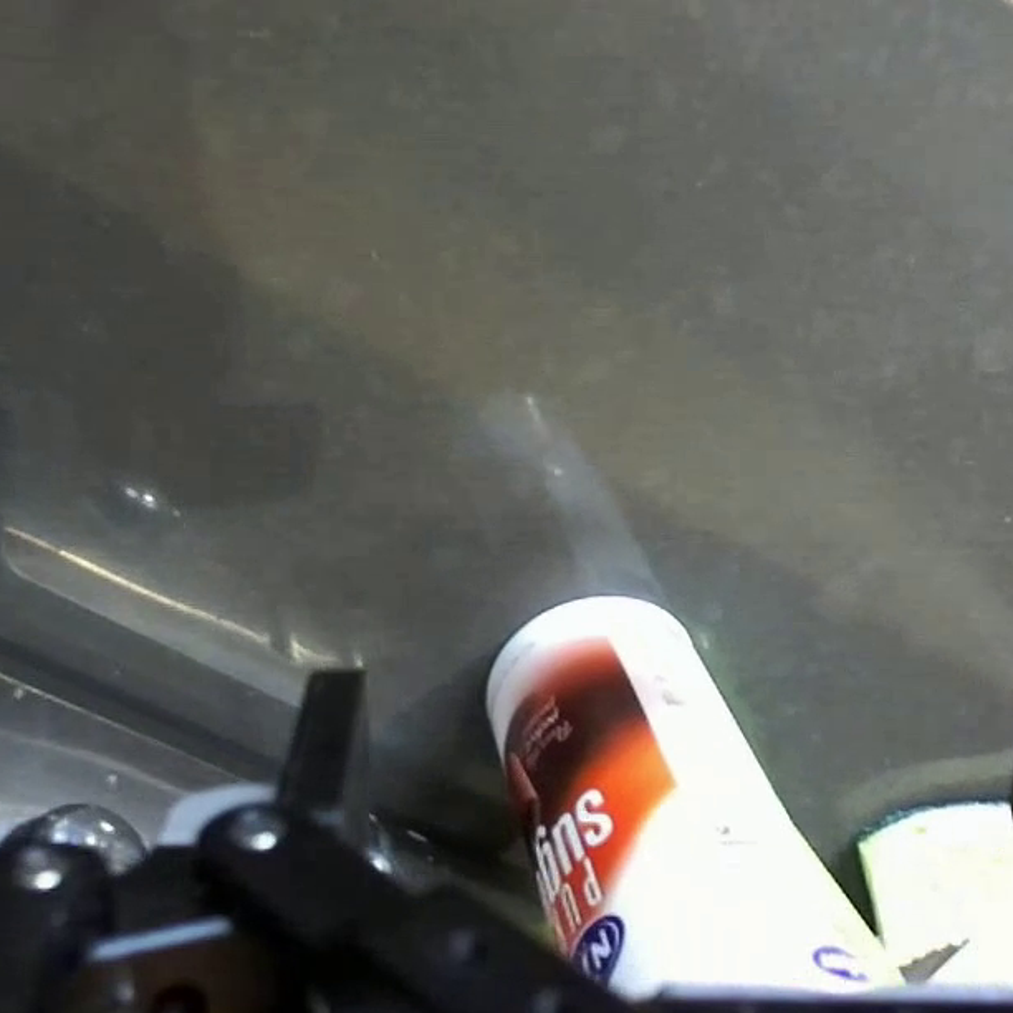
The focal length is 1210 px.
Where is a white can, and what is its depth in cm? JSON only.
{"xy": [692, 896], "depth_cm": 31.0}
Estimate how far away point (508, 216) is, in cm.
35.0
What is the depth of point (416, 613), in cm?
41.7
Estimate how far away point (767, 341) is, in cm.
38.2
